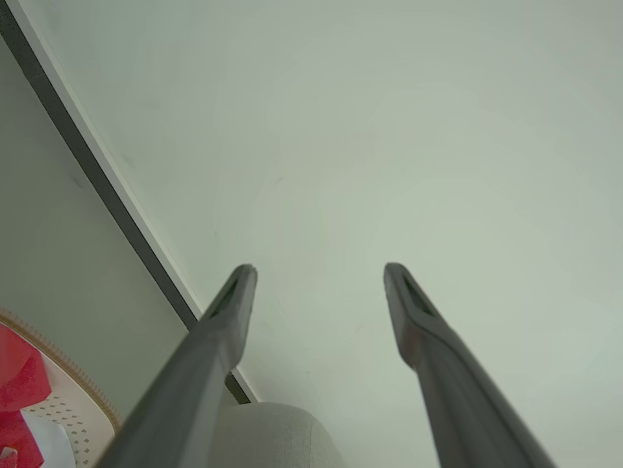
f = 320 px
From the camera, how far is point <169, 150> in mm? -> Its depth is about 617mm.
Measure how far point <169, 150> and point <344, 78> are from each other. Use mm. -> Around 354mm, point to point.
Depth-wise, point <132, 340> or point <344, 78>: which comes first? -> It looks like point <344, 78> is nearer.
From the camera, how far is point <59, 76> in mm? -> The depth is 554mm.
